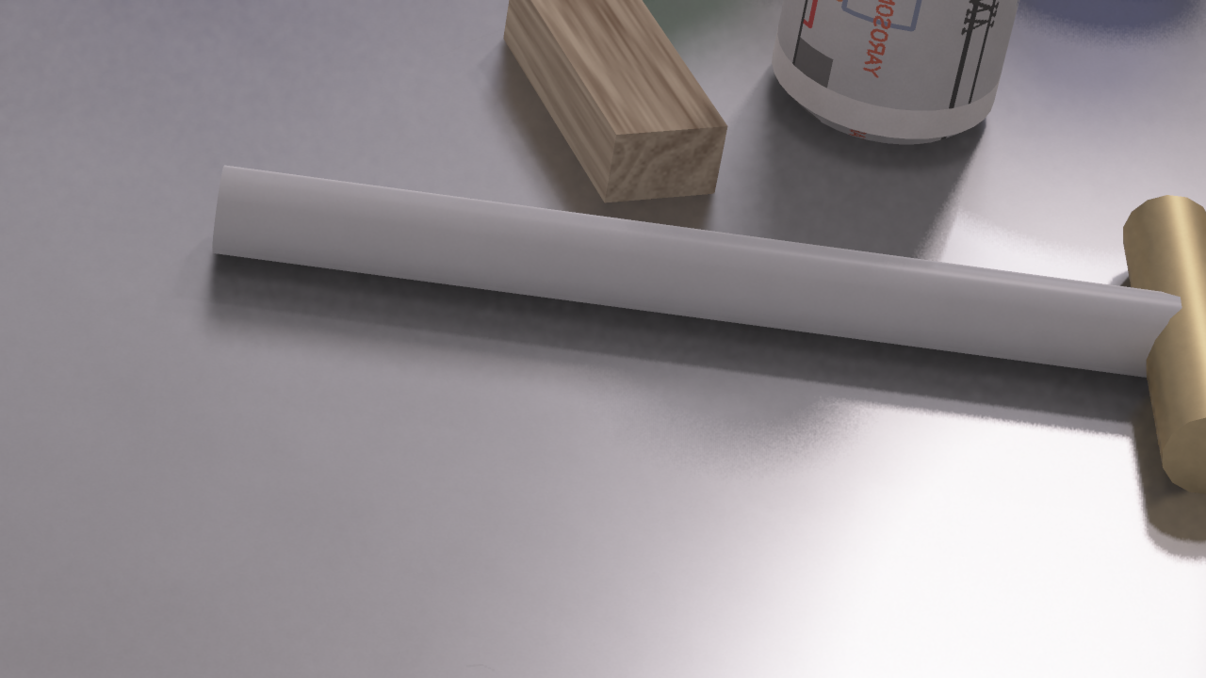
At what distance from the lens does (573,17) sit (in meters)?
1.073

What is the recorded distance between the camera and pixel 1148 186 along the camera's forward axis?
3.571 feet

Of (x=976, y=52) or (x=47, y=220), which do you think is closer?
(x=47, y=220)

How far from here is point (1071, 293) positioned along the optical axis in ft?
3.237

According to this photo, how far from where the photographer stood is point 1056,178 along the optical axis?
3.558ft

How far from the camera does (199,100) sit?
3.442ft

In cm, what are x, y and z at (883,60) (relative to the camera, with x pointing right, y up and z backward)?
(8.5, 8.5, -106.3)

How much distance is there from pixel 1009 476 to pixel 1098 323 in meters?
0.059

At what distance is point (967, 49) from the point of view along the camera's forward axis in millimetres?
1065

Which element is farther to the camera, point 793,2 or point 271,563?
point 793,2

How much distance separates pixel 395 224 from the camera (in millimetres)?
971

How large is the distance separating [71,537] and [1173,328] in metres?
0.317

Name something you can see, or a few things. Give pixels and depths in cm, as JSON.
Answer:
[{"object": "block", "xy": [619, 96], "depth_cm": 104.0}]

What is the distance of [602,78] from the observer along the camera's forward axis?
1.046 m

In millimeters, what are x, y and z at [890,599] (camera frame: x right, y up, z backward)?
(75, -68, -904)

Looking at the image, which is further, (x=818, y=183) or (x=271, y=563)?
(x=818, y=183)

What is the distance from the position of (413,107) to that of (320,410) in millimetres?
158

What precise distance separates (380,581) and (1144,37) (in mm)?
405
